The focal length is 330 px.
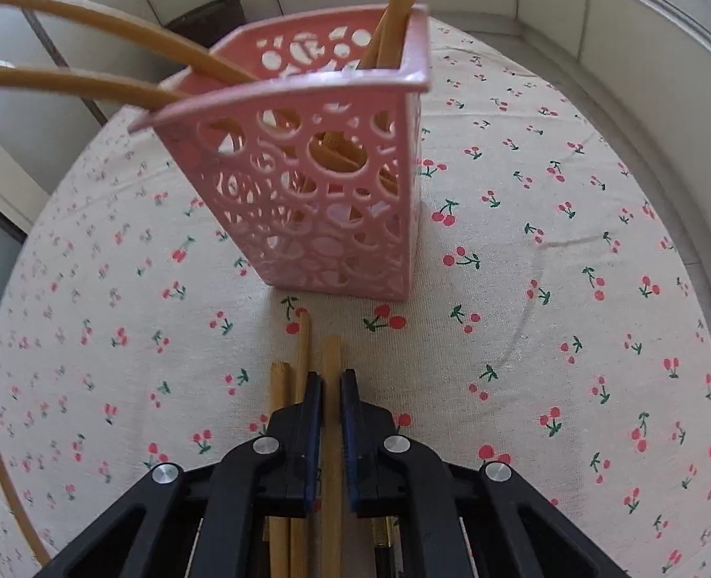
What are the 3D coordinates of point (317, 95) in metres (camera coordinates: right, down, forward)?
(-0.007, -0.039, 0.057)

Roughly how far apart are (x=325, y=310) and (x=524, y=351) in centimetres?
9.1

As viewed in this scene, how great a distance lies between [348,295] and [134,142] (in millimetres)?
302

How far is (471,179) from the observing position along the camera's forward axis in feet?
0.56

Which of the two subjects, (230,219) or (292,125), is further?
(230,219)

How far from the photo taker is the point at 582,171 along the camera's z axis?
0.543 feet

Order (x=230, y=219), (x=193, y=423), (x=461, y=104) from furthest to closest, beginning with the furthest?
(x=461, y=104), (x=193, y=423), (x=230, y=219)

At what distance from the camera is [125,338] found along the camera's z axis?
0.15 m

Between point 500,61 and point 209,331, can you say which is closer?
point 209,331

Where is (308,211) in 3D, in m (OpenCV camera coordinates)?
(-0.014, -0.024, 0.096)

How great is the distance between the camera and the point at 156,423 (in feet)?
0.43

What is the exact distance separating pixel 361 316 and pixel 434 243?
5.1cm

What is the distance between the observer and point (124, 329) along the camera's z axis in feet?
0.52

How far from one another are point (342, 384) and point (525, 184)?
0.15m

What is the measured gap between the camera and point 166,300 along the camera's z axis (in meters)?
0.16

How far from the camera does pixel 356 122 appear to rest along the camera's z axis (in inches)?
2.53

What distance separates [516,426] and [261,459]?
0.325ft

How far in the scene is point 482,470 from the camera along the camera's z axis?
0.07 metres

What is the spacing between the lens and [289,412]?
0.10 m

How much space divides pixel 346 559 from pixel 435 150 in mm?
218

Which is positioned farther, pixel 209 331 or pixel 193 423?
pixel 209 331

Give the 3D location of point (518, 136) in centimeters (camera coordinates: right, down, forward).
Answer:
(11.3, -10.4, 18.5)

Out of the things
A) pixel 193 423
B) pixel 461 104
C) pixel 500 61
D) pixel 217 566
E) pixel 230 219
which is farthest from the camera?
pixel 500 61
